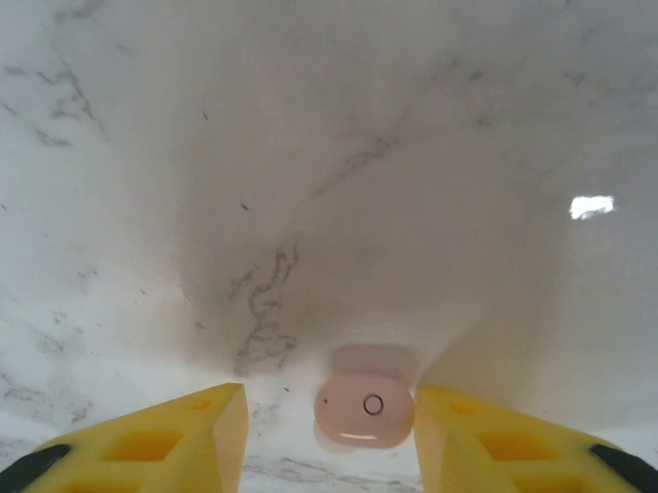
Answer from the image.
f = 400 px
From where the picture was taken, the surface at (296, 280) is about 8 cm away.
From where the picture was taken, the surface at (344, 302) is about 8 cm away.
From where the picture was taken, the surface at (400, 197) is about 7 cm away.
From where the picture was taken, the surface at (259, 358) is about 10 cm away.
From where the picture was taken, the surface at (113, 269) is about 9 cm away.
From where the picture was taken, the surface at (578, 299) is about 7 cm away.
